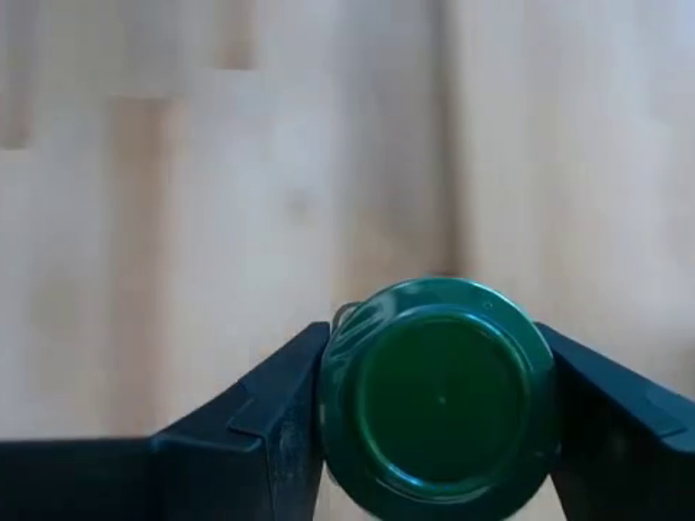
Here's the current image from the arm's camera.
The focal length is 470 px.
What depth would a depth sensor at the camera report for the point at column 621, row 267? A rough figure will do.
262 millimeters
In this picture, how far from the camera is the point at column 590, row 410? A rough figure will do.
70 millimeters
If I drew a straight line from the point at column 668, row 104 to the point at column 590, row 410, how long would it be? A rough figure will do.
294 millimeters
If I drew a straight line from the point at column 621, row 267 to the point at column 120, row 335, how long would it be? A rough figure will do.
292 millimeters
How much distance lies between the point at column 475, row 74 and the point at column 342, row 384, point to point? A rough figure will do.
245 millimeters
Of the two, the point at column 120, row 335 and the point at column 342, row 384, which is closest to the camera?
the point at column 342, row 384
At what distance from the camera does the point at column 668, row 104 appear? A rough figure will do.
280 millimeters
What's the distance from my viewpoint to the point at column 475, row 74? A rough figure will do.
271 millimeters
